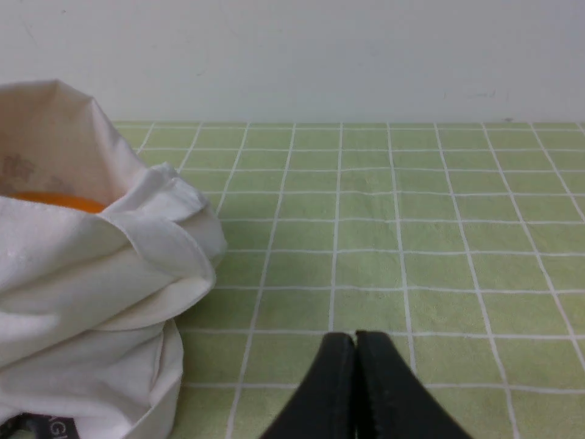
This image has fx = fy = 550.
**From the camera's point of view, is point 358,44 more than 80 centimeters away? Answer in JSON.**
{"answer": false}

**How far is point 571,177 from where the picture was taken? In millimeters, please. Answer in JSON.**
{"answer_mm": 480}

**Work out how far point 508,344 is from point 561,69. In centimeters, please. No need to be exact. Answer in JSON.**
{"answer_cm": 34}

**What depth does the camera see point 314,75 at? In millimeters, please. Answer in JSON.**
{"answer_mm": 565}

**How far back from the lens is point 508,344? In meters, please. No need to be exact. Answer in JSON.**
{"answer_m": 0.32}

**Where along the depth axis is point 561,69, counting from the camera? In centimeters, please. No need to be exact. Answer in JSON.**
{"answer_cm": 53}

